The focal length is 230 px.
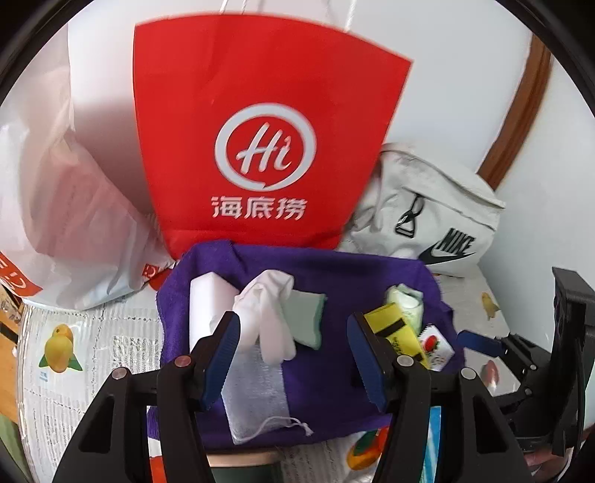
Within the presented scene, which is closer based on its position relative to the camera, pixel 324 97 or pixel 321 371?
pixel 324 97

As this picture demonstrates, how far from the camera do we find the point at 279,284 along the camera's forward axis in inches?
8.66

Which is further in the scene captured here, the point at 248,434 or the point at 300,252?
the point at 300,252

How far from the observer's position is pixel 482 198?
282 millimetres

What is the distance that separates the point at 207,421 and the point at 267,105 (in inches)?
10.76

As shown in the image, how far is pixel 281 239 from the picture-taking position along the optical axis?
0.27 metres

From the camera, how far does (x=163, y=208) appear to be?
20.7cm

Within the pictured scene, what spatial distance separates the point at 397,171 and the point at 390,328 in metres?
0.20

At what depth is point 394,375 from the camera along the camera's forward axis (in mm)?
70

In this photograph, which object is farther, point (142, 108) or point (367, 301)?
point (367, 301)

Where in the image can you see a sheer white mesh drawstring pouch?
(257,394)

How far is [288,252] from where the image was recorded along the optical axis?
0.898 feet

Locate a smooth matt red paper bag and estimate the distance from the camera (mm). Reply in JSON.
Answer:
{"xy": [260, 123], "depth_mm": 156}

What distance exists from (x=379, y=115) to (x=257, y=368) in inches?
10.14

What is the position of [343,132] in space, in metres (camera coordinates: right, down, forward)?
(0.044, -0.110, 0.174)

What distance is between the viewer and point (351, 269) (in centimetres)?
30.1

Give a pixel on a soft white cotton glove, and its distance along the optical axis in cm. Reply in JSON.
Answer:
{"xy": [268, 316], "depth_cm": 17.9}

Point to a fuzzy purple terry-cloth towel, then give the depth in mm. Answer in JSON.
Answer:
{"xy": [335, 282], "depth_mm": 297}

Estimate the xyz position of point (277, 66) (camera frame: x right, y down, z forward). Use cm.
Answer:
(-1.1, -13.8, 12.1)

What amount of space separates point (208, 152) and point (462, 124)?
0.50m

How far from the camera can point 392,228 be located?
0.30 metres
